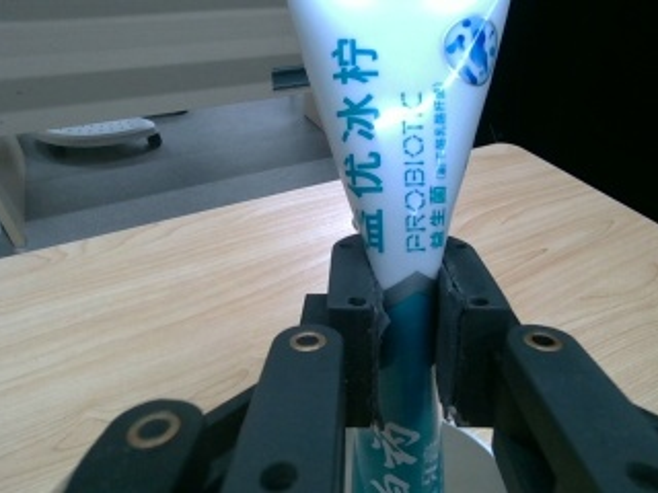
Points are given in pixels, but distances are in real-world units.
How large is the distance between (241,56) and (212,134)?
2.230 feet

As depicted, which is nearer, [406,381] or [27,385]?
[406,381]

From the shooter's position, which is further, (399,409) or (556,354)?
(399,409)

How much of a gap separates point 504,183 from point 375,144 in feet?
1.426

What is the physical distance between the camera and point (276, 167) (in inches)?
67.58

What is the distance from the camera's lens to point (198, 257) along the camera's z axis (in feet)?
1.193

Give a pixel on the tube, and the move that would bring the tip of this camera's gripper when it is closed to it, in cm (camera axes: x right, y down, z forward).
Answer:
(401, 155), offset (-0.3, -2.4, -3.5)

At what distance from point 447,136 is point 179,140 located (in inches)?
77.05

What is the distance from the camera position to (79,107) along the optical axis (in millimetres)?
1198

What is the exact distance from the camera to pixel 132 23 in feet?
3.747

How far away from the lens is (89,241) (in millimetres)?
379

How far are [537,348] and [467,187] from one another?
0.414 metres

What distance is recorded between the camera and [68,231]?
4.557ft

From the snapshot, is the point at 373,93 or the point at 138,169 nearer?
the point at 373,93

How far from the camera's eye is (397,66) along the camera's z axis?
72 mm

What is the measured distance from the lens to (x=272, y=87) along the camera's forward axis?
4.593ft

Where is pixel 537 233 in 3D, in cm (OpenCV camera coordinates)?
(19.2, -1.2, 39.8)

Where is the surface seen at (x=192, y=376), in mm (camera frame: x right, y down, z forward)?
(-83, 80, 276)
